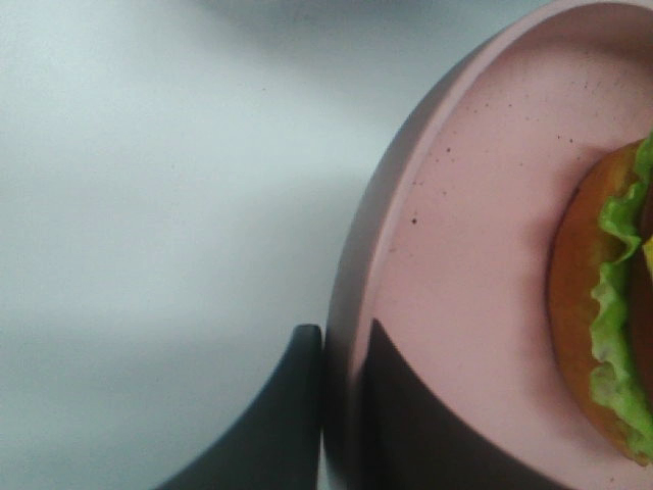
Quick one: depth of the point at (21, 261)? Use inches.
The point at (21, 261) sits about 9 in away.
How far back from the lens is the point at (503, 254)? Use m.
It's roughly 0.16 m from the lens.
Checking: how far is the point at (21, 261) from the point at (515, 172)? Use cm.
About 21 cm apart.
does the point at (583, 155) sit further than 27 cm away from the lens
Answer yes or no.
no
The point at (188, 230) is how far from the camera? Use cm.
It's about 27 cm away.
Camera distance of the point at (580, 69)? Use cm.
It's about 16 cm away.
